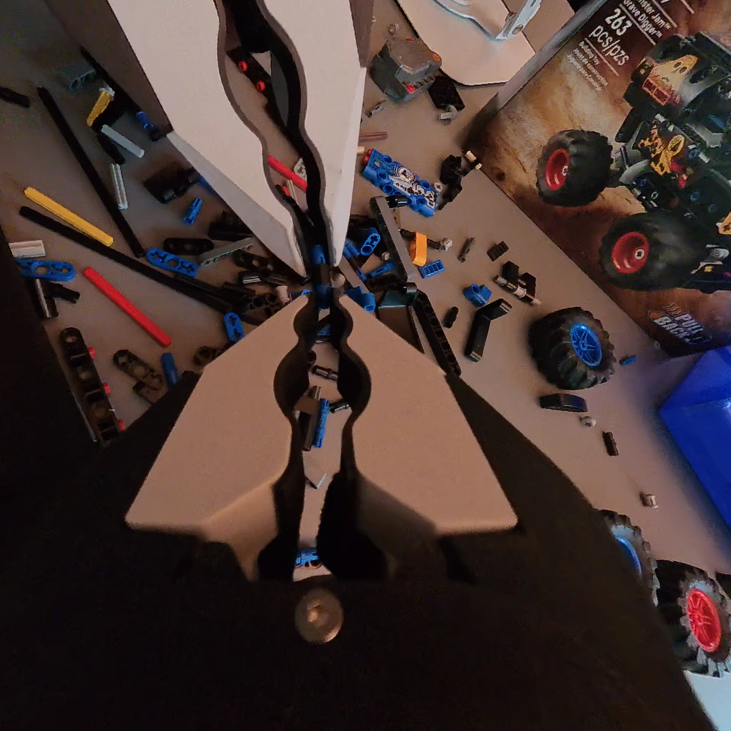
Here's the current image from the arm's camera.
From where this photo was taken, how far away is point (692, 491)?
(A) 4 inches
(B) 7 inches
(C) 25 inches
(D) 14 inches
(D)
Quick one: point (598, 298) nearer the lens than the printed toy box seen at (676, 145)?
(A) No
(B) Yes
(A)
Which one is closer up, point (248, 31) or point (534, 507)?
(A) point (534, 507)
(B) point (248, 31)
(A)
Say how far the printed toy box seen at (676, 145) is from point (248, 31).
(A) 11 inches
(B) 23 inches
(A)
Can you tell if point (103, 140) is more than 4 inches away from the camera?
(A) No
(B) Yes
(B)
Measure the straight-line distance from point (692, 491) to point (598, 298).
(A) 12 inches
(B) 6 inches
(B)
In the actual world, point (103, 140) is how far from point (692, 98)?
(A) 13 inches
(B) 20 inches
(A)
